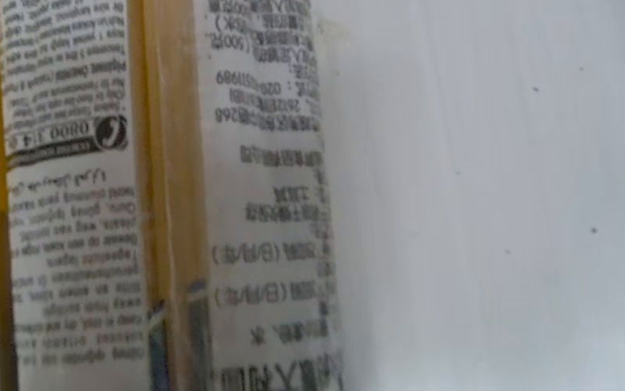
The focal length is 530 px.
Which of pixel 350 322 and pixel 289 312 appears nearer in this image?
pixel 289 312

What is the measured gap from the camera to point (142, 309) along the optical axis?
102 millimetres

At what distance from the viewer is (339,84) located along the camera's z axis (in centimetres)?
15.5

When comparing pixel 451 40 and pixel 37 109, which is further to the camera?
pixel 451 40

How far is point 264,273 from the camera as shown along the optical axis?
109mm

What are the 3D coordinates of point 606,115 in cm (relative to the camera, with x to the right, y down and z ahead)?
(7.7, -2.0, 16.9)

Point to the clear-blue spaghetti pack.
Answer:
(115, 234)

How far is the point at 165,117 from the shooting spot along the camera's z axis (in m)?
0.108

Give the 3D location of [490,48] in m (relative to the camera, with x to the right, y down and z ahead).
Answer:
(0.047, -0.038, 0.165)

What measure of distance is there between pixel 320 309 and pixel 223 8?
64mm

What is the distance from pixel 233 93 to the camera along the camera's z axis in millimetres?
113

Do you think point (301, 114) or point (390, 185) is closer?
point (301, 114)

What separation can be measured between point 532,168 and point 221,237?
0.095m

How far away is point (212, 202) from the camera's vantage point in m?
0.108

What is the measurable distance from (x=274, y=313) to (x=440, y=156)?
0.236 ft

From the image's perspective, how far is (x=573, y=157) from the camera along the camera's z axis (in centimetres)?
16.5

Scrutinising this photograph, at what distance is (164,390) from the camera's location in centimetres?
10.0
